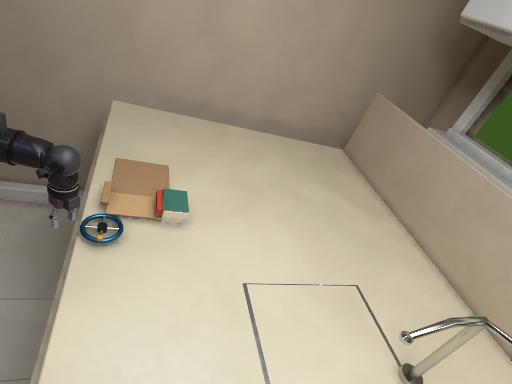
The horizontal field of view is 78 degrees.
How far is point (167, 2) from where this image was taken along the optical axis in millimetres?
1650

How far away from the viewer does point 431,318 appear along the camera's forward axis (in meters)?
1.24

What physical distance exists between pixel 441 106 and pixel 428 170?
1.11 metres

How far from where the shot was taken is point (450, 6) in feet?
6.57

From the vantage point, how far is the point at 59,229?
6.712ft

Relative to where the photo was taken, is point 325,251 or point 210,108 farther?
point 210,108

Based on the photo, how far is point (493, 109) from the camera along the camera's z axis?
208.8 centimetres

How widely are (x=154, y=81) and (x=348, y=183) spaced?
1.31 metres

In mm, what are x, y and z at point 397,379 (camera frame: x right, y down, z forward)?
(432, 573, 975)

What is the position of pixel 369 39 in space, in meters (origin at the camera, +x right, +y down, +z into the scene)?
(0.718, -0.965, 2.018)

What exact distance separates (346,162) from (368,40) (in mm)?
780

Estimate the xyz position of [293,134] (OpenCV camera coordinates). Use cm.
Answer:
(27.5, -42.2, 234.3)

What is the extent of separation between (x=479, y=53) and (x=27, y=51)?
2.81m

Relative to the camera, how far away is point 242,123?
219.1cm

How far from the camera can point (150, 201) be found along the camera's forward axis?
3.917 feet

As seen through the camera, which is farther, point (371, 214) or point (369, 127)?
point (369, 127)

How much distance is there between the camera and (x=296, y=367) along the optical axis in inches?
35.20

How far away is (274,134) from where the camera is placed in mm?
2305

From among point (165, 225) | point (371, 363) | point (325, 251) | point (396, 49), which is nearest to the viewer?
point (371, 363)

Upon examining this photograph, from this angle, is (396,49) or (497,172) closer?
(497,172)

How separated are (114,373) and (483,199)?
1502 millimetres

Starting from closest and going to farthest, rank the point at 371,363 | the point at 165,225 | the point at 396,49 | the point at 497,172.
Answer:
1. the point at 371,363
2. the point at 165,225
3. the point at 497,172
4. the point at 396,49

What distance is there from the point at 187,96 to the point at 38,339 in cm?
151.0
